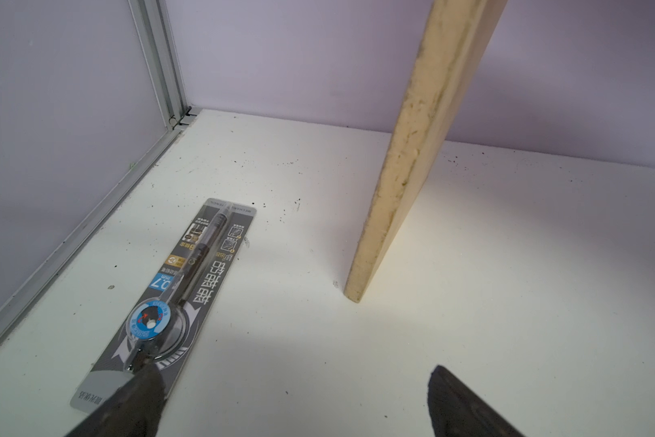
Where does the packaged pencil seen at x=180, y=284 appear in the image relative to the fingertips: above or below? above
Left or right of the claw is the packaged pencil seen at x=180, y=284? left
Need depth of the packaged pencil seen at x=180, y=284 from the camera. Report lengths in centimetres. 22.2 cm
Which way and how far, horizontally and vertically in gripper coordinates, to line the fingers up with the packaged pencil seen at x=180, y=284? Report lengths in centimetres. left 9.4 cm and down 5.5 cm
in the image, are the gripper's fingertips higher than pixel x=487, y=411 yes
